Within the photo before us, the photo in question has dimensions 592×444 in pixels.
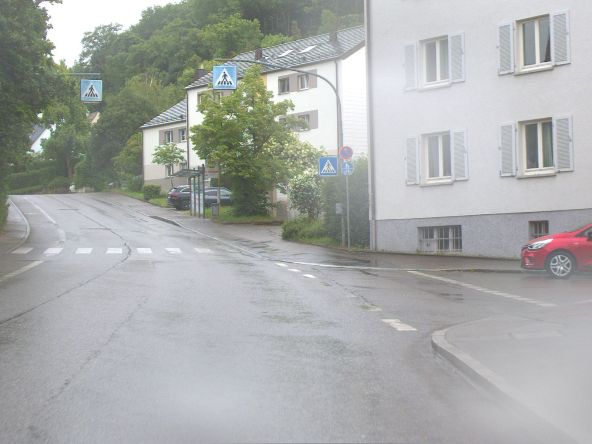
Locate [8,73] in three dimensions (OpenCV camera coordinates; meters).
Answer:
(-9.08, -4.66, 40.10)

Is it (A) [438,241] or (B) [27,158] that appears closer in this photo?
(A) [438,241]

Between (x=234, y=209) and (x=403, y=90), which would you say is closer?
(x=403, y=90)

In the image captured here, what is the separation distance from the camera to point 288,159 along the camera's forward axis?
66730 mm

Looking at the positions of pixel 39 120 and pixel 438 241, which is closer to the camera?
pixel 438 241

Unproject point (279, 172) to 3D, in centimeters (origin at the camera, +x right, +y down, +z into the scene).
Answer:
(-84, -257, 6613)

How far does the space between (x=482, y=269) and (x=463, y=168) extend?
6.24m

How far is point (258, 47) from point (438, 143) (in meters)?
6.85

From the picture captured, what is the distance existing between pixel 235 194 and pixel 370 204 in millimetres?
41228

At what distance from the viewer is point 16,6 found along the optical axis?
1605 inches

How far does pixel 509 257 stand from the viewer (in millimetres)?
34080

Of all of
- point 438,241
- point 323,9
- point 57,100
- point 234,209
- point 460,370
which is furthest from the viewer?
point 234,209

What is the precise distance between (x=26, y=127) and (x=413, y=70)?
13.6 metres

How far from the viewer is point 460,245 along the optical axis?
3623cm

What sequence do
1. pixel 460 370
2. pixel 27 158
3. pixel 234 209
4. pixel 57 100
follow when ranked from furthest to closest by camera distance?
pixel 234 209 → pixel 27 158 → pixel 57 100 → pixel 460 370

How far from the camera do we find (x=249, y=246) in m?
43.0

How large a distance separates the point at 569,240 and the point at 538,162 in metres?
6.92

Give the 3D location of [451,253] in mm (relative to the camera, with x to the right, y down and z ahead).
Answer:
(4370, 872, 35654)

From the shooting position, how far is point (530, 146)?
34.0m

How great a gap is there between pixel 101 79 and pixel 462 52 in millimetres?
15067

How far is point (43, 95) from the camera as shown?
43826mm

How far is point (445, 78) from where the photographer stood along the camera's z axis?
132 feet

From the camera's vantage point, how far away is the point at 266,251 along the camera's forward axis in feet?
132
